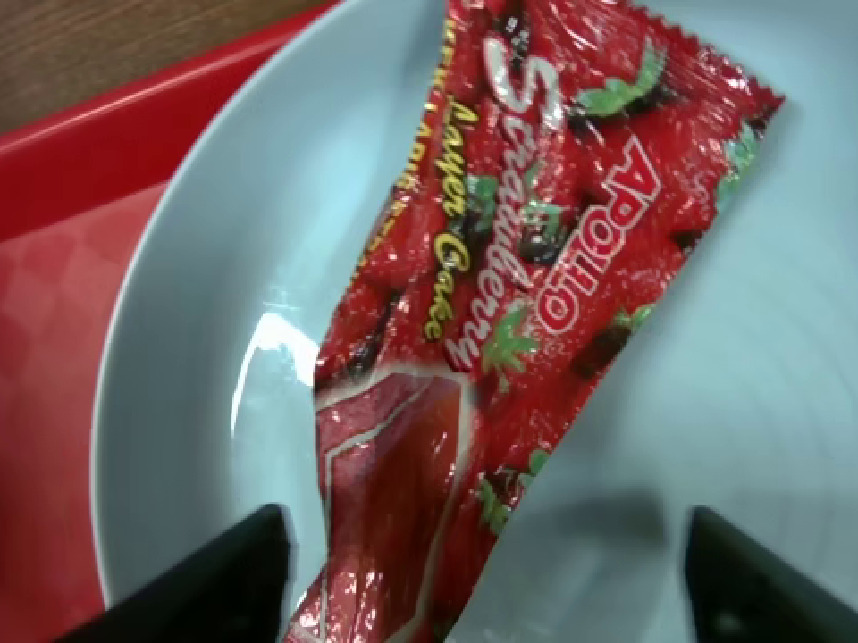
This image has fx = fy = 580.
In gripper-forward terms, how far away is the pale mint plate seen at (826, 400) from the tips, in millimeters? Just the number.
12
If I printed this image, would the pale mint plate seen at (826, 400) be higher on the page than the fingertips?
yes
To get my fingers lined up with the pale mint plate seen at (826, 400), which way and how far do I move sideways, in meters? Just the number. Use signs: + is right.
0.058
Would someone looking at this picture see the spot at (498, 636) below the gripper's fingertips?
yes
